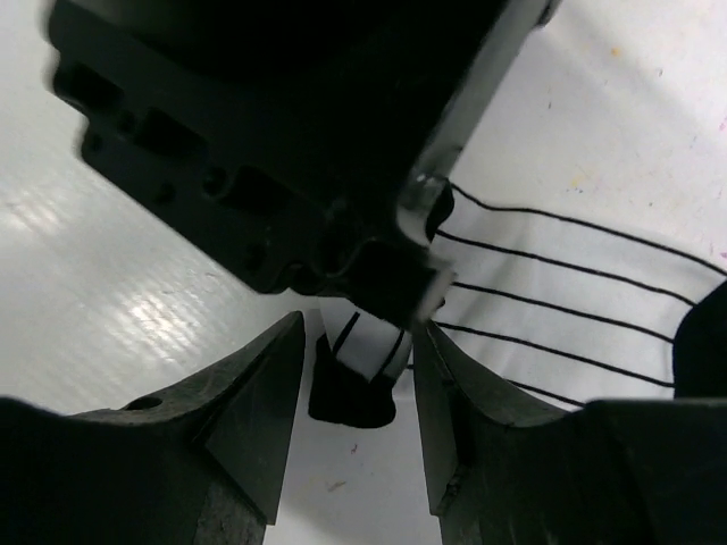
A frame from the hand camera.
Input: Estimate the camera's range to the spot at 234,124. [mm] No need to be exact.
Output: about 57 mm
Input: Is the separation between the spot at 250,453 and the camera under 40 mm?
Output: no
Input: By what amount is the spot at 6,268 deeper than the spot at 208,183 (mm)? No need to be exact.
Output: about 84 mm
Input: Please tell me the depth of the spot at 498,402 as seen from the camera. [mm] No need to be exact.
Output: about 78 mm
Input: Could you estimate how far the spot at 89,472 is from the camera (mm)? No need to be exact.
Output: about 44 mm
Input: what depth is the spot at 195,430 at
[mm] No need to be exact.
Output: about 62 mm
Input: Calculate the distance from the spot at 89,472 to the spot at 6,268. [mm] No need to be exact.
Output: about 140 mm
